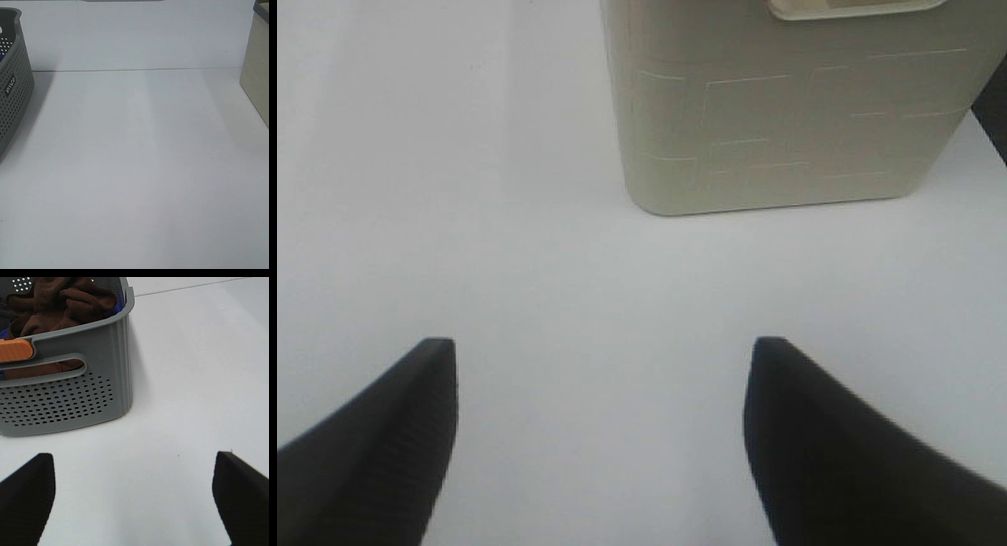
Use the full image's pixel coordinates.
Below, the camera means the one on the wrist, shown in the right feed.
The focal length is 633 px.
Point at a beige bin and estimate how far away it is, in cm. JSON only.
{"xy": [793, 103], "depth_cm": 35.3}
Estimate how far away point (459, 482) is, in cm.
34.2
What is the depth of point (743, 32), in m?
0.310
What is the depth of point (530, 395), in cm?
37.0
